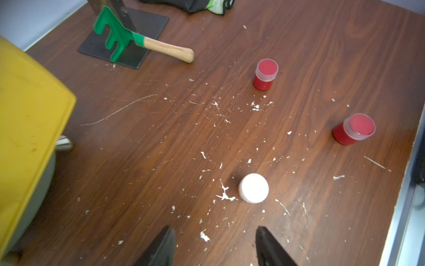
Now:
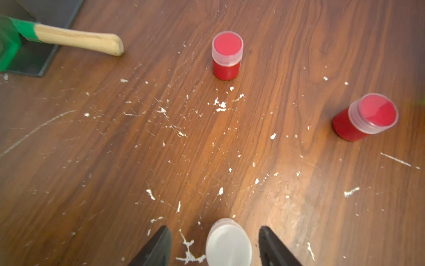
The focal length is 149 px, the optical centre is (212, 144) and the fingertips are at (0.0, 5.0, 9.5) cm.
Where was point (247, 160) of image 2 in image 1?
[269, 145]
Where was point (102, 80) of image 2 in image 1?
[177, 77]
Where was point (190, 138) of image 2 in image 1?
[233, 124]
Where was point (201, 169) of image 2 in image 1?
[237, 145]
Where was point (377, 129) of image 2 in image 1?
[360, 137]
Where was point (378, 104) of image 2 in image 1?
[362, 120]
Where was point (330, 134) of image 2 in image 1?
[330, 138]
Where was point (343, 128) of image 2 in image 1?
[339, 135]
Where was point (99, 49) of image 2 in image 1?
[179, 57]
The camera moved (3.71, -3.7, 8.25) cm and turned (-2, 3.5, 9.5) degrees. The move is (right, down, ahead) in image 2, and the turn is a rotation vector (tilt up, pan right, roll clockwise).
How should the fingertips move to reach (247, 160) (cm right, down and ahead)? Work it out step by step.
In image 1: (269, 145)
Lens distortion: small
Without the rotation = (269, 145) rotated by (2, -3.5, -9.5) degrees = (258, 131)
Parallax in y = 131 - 160 = -29 px
Pixels from centre = 131 - 144 = -13 px
Depth = (focal length × move down - pixels from centre × move ahead) / parallax = (149 × (-3.7) - (-13) × 8.25) / (-29) = (-551.3 - (-107.25)) / (-29) = -444.05 / (-29) = 15.3 cm
Right of the camera = (x - centre x) × depth / focal length = (247 - 212) × 15.3 / 149 = 3.6 cm
Down from the camera = (y - centre y) × depth / focal length = (160 - 144) × 15.3 / 149 = 1.6 cm
From the fingertips = (right, down, depth) - fingertips = (3.6, 1.6, 15.3) - (0.0, 5.0, 9.5) = (3.6, -3.4, 5.8) cm
Would closing now pinch that exact spot? no
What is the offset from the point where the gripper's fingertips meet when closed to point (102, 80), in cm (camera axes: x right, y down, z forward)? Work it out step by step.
In image 1: (177, 77)
Lens distortion: small
Without the rotation = (177, 77) rotated by (2, -3.5, -9.5) degrees = (155, 77)
Parallax in x = 155 - 102 = 53 px
Pixels from centre = 155 - 212 = -57 px
Depth = (focal length × move right - pixels from centre × move ahead) / parallax = (149 × 3.71 - (-57) × 8.25) / 53 = (552.79 - (-470.25)) / 53 = 1023.04 / 53 = 19.3 cm
Right of the camera ≈ -14.3 cm
Down from the camera ≈ -7.8 cm
From the fingertips = (right, down, depth) - fingertips = (-14.3, -7.8, 19.3) - (0.0, 5.0, 9.5) = (-14.3, -12.8, 9.8) cm
Would closing now pinch that exact spot? no
